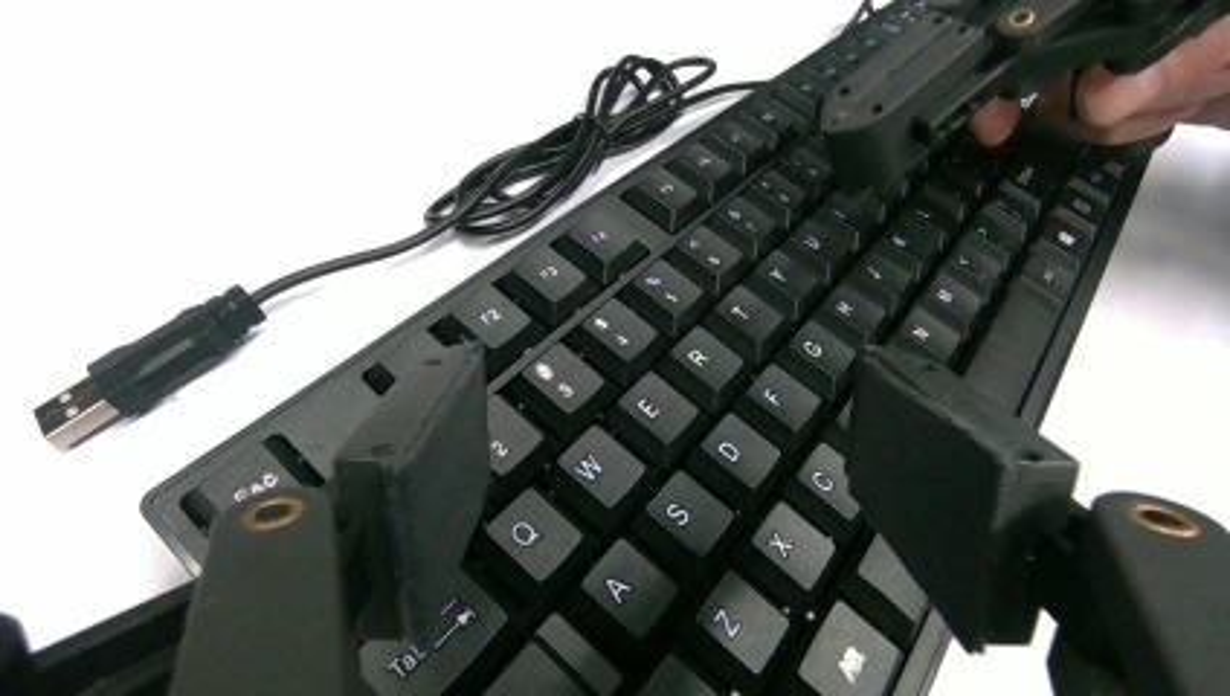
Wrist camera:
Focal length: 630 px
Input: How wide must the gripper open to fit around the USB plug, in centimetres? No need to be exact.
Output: 1 cm
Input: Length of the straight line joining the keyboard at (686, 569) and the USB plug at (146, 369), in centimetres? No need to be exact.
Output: 12 cm
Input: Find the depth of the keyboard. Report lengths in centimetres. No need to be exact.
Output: 12 cm
